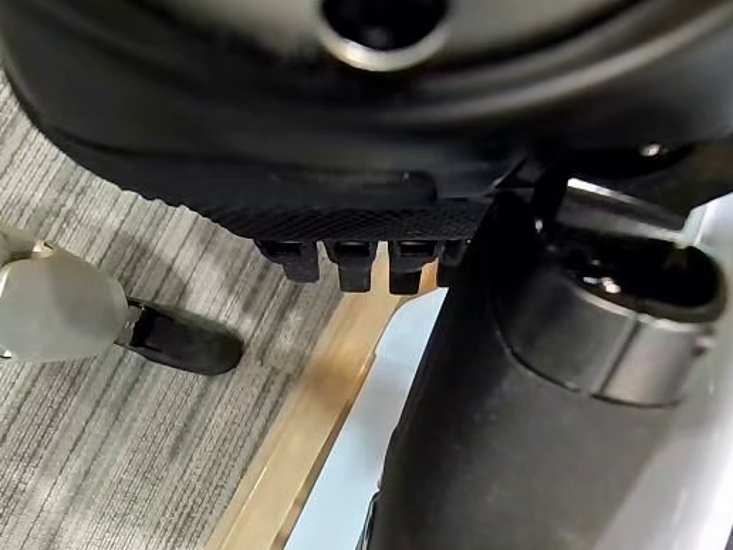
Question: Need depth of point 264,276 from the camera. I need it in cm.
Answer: 53.0 centimetres

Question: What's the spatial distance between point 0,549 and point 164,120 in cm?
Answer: 63.4 centimetres

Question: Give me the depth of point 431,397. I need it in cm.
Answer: 6.7 centimetres

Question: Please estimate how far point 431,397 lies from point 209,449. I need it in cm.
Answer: 51.5 centimetres

